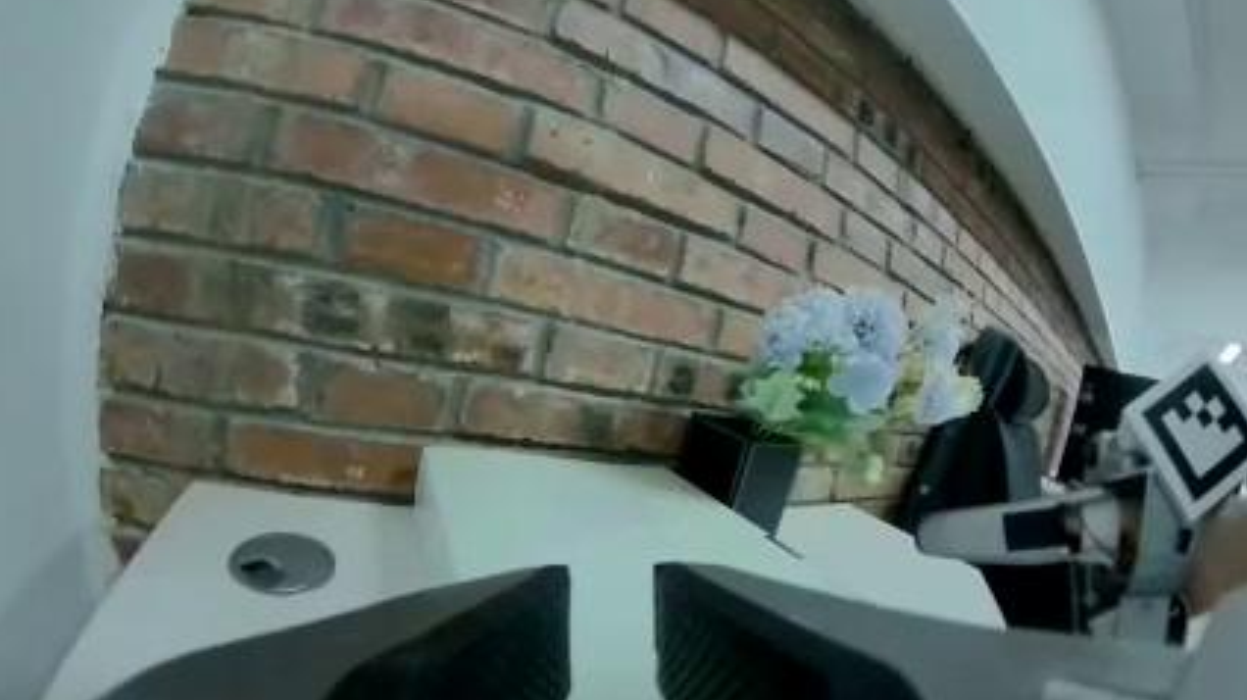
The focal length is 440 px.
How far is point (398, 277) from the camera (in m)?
0.32
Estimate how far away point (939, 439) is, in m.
0.68
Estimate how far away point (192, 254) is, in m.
0.25
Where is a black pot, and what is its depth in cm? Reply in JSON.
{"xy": [742, 469], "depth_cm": 37.7}
